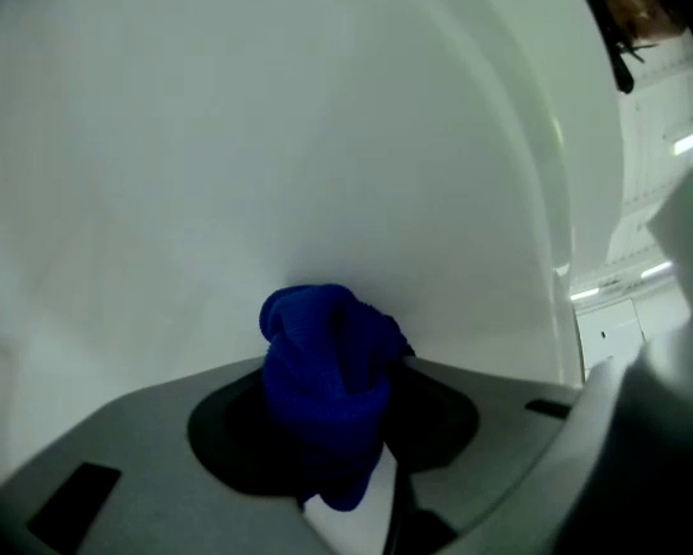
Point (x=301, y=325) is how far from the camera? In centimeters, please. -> 7.3 cm.
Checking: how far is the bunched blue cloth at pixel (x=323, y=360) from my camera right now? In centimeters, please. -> 6.6 cm.
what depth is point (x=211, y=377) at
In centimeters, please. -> 6.1 cm.
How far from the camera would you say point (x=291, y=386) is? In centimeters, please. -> 6.4 cm.
